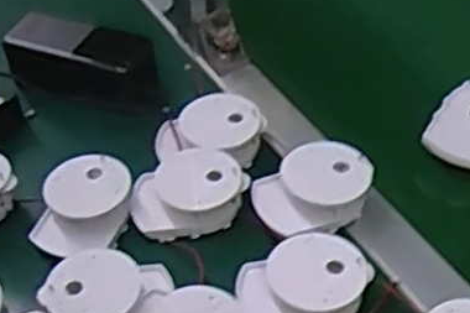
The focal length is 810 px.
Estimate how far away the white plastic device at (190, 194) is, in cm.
60.4
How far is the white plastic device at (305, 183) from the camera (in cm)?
59.4
